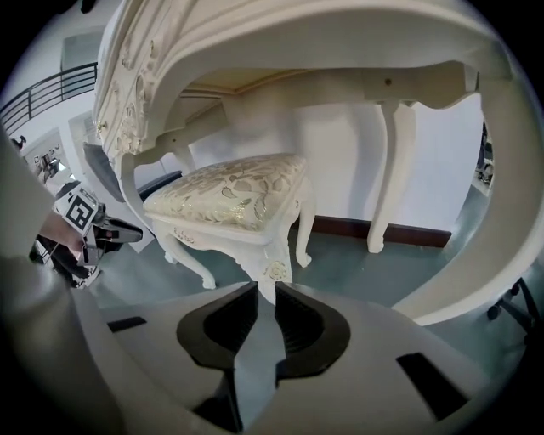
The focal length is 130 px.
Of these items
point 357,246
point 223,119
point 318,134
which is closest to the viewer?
point 318,134

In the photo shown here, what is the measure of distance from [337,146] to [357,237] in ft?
1.338

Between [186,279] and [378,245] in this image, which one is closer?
[378,245]

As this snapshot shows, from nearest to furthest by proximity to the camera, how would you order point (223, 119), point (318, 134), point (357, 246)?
1. point (318, 134)
2. point (223, 119)
3. point (357, 246)

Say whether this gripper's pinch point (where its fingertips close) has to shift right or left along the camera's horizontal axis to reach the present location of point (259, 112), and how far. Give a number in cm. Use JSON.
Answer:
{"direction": "left", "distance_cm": 3.0}

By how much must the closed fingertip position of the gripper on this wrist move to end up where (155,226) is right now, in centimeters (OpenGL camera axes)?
(-28.3, 2.7, -15.9)

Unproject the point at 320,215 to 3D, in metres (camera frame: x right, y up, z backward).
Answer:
(0.236, 0.004, -0.567)

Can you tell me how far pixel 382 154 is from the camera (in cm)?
32.2

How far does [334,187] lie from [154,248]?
123.3 cm

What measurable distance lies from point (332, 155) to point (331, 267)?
1.382ft

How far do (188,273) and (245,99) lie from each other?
82.3cm

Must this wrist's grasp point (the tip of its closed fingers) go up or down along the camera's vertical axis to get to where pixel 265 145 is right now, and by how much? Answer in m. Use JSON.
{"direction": "up", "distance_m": 0.340}

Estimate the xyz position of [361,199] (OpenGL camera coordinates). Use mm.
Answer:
(364, 67, -441)

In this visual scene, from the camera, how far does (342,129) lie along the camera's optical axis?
1.117ft

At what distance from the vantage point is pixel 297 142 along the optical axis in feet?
1.401

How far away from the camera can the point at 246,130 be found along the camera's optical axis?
1.540 ft

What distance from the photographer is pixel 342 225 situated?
1.752 feet

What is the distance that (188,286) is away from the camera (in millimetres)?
496

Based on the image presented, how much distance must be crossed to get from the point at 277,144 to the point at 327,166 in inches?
8.20

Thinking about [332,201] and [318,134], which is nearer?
[318,134]

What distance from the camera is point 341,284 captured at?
39.2 cm

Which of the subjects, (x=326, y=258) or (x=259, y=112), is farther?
(x=326, y=258)

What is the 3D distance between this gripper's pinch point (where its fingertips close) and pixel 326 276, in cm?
43.0

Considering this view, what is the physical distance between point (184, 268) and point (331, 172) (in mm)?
831

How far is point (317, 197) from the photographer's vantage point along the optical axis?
1.722 ft

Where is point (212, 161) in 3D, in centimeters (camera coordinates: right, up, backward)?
(-31.6, 30.5, -64.2)

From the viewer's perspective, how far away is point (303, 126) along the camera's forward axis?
385 mm
